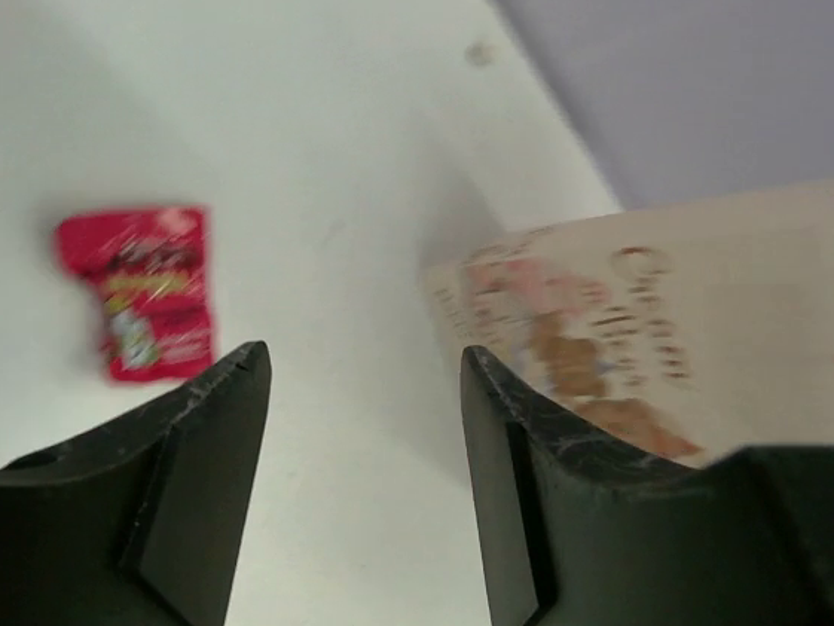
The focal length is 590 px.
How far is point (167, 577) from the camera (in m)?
0.083
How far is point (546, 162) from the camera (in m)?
0.574
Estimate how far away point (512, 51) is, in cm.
55.2
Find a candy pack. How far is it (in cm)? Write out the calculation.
Location: (139, 256)
Edge pixels: (129, 211), (140, 381)
Apparent size = √((140 - 129)² + (381 - 211)²) = 170 px
True size ≈ 9.5 cm
Distance = focal length · true size / apparent size = 590 · 9.5 / 170 = 33.0 cm
